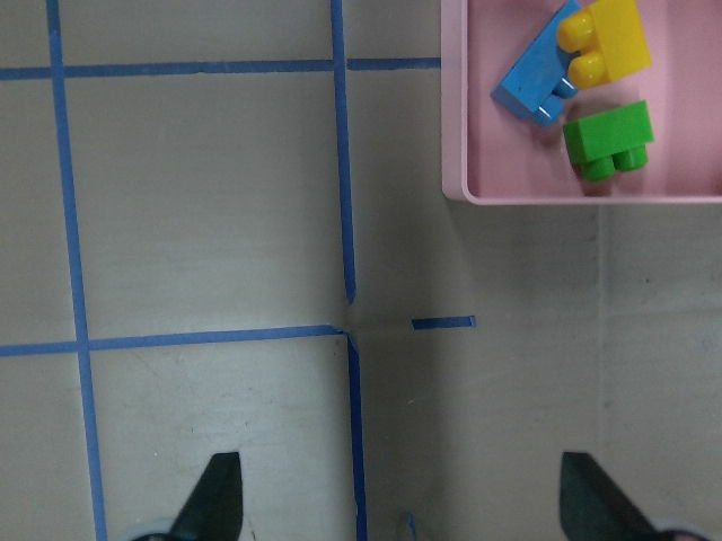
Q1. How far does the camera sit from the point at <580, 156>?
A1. 46.3 cm

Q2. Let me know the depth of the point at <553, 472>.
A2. 52.6 cm

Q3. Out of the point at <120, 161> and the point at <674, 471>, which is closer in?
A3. The point at <120, 161>

